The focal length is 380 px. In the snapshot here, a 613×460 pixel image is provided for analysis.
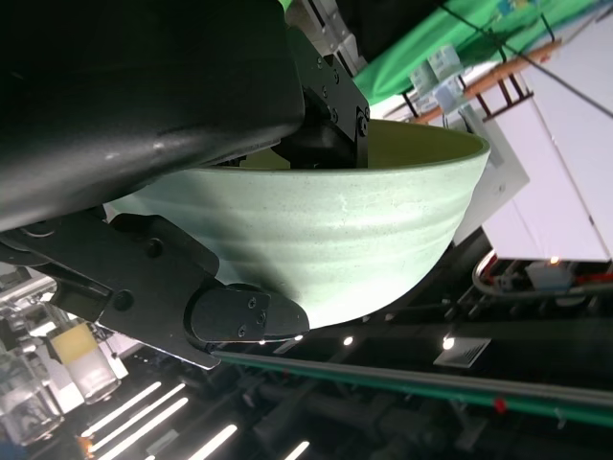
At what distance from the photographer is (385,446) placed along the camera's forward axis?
3.529 metres

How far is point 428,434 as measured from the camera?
3.402 m

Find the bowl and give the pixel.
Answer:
(326, 230)

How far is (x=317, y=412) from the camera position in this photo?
435.4cm

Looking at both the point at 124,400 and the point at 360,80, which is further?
the point at 124,400

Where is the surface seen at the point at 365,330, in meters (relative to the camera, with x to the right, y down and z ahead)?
(0.713, 1.338, 5.079)

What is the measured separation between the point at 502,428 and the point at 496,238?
1879 mm

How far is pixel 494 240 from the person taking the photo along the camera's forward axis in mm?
2284

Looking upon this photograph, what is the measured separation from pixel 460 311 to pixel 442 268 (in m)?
0.842

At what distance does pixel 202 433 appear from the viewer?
4993 millimetres

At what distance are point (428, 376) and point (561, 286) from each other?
1.721 metres

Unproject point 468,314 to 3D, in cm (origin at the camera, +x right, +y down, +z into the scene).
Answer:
(181.6, 97.2, 434.4)

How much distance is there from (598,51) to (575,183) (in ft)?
1.837

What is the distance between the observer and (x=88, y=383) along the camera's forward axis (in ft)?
4.348

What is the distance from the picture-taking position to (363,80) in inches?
31.87

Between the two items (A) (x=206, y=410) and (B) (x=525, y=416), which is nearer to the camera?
(B) (x=525, y=416)

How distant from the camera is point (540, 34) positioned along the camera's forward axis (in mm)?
1031

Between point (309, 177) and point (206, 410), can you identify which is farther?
point (206, 410)
